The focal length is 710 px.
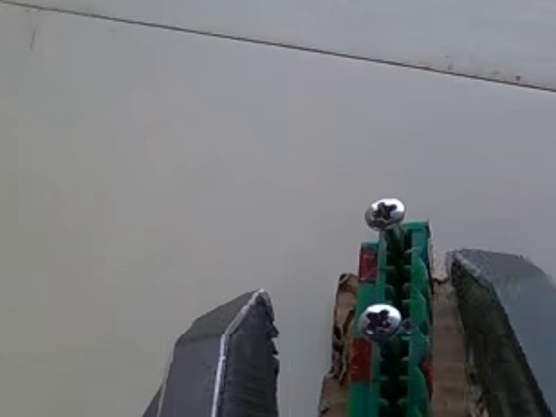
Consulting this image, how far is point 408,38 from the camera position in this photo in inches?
6.51

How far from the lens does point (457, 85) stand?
0.506 feet

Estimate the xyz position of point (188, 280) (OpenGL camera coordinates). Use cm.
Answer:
(-1.6, -1.3, -12.7)

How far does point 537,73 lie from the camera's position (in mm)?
154

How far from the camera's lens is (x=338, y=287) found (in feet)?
0.398

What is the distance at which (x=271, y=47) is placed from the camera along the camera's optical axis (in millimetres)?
168

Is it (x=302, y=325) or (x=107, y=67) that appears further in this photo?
(x=107, y=67)

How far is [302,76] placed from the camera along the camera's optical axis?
0.525ft

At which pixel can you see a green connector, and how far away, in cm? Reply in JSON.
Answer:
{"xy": [396, 387], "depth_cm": 9.7}

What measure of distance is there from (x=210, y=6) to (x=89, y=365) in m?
0.100

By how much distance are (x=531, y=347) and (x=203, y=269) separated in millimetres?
70

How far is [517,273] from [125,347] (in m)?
0.065

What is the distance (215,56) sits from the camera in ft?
0.549

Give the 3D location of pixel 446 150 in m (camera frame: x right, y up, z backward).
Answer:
(0.034, 0.011, -0.142)

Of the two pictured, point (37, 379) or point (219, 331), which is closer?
point (219, 331)

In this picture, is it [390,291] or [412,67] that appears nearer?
[390,291]

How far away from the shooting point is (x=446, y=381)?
0.337 feet

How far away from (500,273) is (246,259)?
5.1cm
